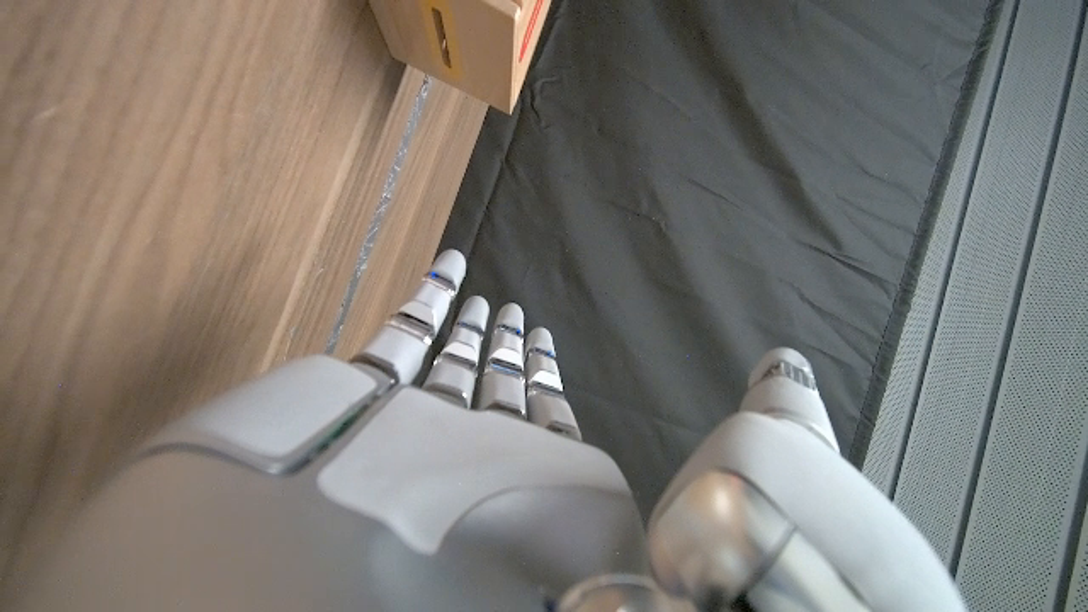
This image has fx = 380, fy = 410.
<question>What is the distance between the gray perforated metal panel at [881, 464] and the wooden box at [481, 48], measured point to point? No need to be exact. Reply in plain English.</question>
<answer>Straight line: 1650mm.</answer>
